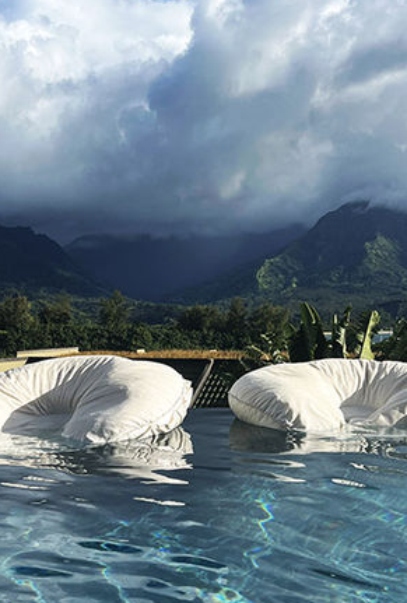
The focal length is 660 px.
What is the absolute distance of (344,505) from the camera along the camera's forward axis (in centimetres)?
350

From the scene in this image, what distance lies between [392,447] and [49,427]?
9.14ft

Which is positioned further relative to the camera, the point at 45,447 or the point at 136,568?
the point at 45,447

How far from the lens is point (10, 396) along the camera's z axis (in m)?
5.74

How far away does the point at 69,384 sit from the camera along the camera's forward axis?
19.1ft

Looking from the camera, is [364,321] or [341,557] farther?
[364,321]

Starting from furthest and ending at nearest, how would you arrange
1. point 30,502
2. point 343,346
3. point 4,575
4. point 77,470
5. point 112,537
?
point 343,346, point 77,470, point 30,502, point 112,537, point 4,575

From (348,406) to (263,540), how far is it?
3.65 meters

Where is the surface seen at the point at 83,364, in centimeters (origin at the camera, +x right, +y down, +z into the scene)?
(-109, 57, 595)

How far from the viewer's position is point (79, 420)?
515 centimetres

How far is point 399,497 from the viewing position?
368 cm

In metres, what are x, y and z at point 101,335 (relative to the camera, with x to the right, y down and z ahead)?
(-4.90, 1.64, 31.61)

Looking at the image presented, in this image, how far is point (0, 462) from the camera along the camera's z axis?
445 centimetres

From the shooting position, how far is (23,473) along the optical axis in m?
4.12

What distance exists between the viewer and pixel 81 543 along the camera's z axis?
284 centimetres

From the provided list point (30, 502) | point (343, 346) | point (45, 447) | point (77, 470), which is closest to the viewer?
point (30, 502)

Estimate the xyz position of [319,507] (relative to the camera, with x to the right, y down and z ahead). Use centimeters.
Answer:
(60, 107, 346)

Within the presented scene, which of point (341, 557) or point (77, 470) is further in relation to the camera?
point (77, 470)

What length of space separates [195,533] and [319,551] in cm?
56

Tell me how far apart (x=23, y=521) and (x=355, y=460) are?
94.3 inches

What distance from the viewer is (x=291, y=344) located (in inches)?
392

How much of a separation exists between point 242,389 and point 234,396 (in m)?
0.13

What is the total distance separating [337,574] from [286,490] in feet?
4.21
